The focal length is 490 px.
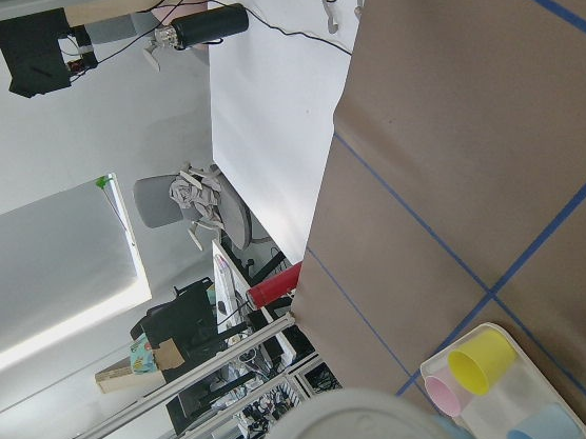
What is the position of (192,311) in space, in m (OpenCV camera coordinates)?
(-0.475, 0.433, 2.329)

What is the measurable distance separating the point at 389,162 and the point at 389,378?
58.7cm

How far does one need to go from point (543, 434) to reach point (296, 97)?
84.9 cm

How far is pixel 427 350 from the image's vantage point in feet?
3.15

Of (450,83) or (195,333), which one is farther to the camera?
(195,333)

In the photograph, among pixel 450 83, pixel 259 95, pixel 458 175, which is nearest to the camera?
pixel 450 83

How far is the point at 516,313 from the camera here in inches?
27.99

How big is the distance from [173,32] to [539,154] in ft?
2.95

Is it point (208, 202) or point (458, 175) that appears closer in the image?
point (458, 175)

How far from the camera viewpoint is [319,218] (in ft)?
3.66

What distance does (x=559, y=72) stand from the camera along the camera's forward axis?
507mm

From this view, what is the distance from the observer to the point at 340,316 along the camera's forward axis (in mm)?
1243

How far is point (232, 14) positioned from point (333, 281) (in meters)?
0.70

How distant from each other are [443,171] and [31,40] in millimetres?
967

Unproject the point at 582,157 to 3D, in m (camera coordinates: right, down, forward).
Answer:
(0.318, -0.068, 0.526)

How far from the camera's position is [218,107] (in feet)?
5.33

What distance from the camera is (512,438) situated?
2.335ft

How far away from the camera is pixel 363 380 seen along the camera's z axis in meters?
1.29

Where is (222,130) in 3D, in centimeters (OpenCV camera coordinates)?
(-24.0, -30.7, 166.8)

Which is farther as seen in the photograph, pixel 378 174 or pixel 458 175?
pixel 378 174

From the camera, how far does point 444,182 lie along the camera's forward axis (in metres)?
0.73

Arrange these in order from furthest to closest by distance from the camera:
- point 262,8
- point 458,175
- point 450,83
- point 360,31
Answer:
point 262,8, point 360,31, point 458,175, point 450,83

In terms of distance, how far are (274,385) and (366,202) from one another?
1325 mm
